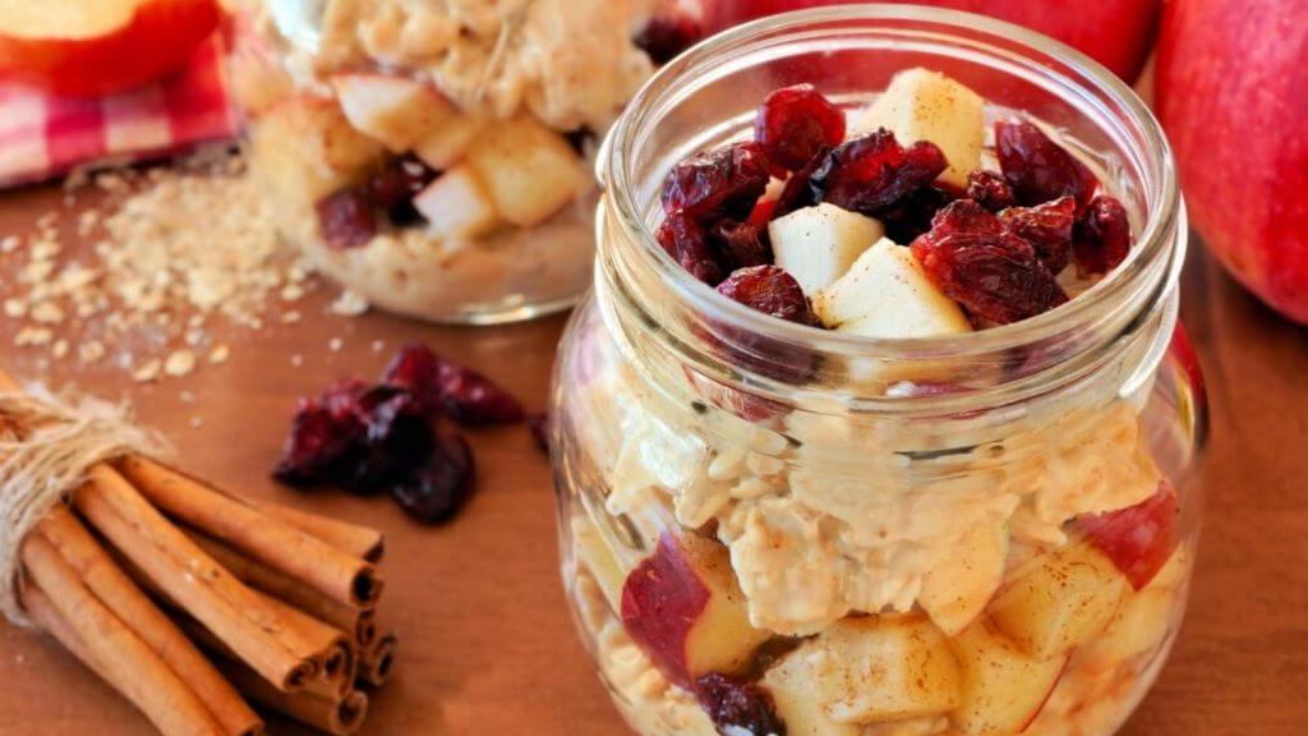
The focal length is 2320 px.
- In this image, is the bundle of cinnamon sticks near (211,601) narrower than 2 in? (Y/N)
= Y
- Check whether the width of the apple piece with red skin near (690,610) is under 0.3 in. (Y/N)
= N
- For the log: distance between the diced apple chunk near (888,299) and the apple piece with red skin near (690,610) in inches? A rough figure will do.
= 2
